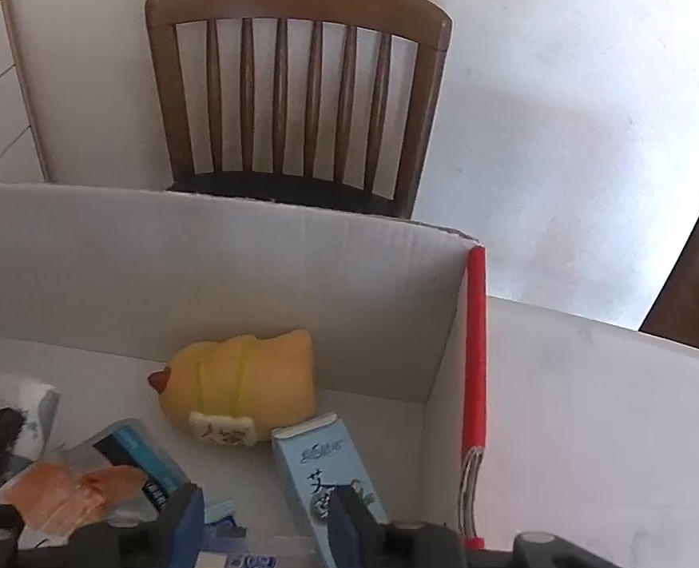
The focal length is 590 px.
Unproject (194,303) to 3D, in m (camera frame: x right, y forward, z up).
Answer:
(-0.072, 0.270, -0.009)

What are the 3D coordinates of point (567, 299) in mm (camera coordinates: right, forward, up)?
(467, 1212, -24)

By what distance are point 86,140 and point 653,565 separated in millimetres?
1116

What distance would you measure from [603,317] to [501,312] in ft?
3.282

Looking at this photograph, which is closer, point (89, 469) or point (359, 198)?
point (89, 469)

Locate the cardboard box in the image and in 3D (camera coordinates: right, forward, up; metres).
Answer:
(201, 261), at (-0.063, 0.252, 0.010)

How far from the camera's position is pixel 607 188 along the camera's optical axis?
101.7 centimetres

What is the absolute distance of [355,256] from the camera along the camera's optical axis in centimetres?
24.0

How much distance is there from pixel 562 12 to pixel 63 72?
85.1cm

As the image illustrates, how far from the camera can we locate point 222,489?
257 millimetres

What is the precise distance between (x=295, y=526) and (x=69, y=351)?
0.531 feet

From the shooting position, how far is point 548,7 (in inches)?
32.00

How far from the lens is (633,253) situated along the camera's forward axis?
3.632 ft

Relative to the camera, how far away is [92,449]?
0.203 metres

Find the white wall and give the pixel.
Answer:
(561, 53)

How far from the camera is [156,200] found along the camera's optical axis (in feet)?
0.764

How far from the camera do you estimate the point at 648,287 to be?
116.1 cm

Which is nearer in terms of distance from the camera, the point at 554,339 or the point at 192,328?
the point at 192,328

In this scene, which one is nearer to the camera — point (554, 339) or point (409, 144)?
point (554, 339)
